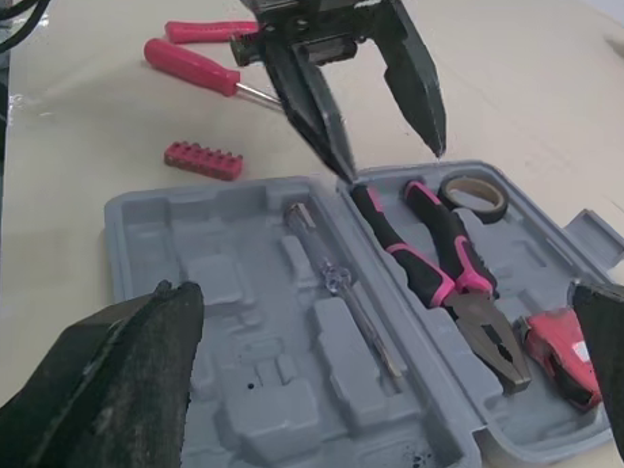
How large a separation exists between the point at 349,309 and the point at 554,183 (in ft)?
0.758

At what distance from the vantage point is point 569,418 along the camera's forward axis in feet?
0.732

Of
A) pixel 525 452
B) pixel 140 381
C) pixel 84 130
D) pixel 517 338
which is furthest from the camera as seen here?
pixel 84 130

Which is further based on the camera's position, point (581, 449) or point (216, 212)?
point (216, 212)

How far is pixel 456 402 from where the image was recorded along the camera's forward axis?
0.672 ft

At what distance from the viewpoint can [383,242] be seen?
0.919 ft

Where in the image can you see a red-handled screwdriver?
[194, 64]

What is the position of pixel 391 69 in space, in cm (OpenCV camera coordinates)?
(3.7, -7.6, 24.7)

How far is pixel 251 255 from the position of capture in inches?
10.62

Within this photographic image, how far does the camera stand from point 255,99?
418 millimetres

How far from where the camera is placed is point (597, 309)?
0.087 metres

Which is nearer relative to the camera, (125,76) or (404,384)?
(404,384)

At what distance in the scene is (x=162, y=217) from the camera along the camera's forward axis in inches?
11.17

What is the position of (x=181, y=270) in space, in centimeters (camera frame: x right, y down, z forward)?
(-6.1, 1.8, 25.5)

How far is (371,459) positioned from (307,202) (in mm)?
152

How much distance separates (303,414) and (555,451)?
0.099 metres

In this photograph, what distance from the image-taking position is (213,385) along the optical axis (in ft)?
0.682

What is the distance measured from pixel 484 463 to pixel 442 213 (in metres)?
0.143
